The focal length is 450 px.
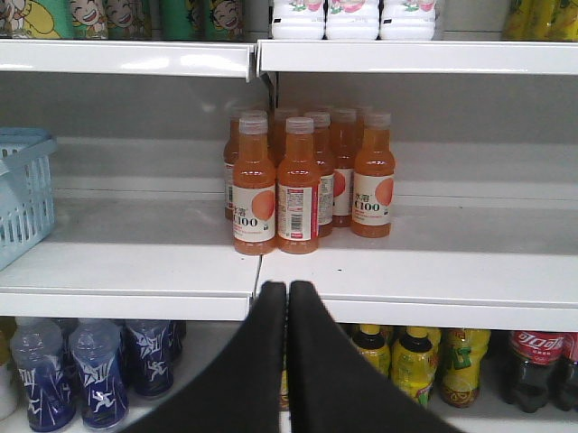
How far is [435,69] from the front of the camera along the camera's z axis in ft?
1.457

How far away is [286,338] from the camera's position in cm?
9.9

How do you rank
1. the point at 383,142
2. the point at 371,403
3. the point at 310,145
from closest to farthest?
the point at 371,403, the point at 310,145, the point at 383,142

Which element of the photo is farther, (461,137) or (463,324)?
(461,137)

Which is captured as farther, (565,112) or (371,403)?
(565,112)

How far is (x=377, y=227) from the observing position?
0.713 meters

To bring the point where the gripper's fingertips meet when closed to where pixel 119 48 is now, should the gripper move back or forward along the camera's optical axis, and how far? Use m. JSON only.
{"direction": "forward", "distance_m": 0.328}

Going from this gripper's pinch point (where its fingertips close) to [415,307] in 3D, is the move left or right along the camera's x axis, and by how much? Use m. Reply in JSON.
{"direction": "right", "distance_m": 0.157}

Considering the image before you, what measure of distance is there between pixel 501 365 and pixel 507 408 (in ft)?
0.264

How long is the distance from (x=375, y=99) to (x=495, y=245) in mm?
323

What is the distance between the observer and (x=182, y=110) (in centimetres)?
82.6

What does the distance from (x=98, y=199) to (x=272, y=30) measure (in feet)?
1.713

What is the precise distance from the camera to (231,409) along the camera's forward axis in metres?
0.063

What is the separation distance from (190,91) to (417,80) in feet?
1.342

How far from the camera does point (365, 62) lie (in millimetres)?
446

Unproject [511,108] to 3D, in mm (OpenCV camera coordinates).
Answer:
(402, -169, 803)

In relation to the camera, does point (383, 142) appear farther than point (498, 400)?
No

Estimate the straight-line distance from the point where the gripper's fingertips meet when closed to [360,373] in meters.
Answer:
0.047

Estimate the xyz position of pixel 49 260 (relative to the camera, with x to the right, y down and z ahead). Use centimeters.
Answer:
(-33.4, 8.1, 63.4)

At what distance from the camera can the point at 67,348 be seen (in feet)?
2.312

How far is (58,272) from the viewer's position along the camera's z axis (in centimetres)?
60.2

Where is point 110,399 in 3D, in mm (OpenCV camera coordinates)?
(-273, 306, 700)

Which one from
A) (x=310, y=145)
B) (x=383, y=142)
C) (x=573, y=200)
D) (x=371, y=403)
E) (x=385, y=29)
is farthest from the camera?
(x=573, y=200)

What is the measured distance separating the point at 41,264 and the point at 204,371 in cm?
63.5

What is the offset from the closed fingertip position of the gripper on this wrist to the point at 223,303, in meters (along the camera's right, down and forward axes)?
(-0.078, 0.095, 0.434)

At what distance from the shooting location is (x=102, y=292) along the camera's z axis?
1.834ft

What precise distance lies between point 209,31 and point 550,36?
497mm
